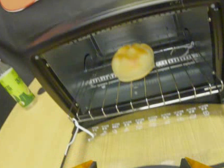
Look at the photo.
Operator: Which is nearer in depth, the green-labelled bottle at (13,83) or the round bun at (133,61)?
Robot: the round bun
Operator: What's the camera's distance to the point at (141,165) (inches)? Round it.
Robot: 8 in
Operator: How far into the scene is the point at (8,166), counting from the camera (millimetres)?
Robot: 290 mm
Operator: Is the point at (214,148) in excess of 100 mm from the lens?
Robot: yes
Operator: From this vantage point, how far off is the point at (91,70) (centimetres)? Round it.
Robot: 38 cm
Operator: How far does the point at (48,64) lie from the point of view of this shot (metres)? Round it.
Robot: 0.24 m
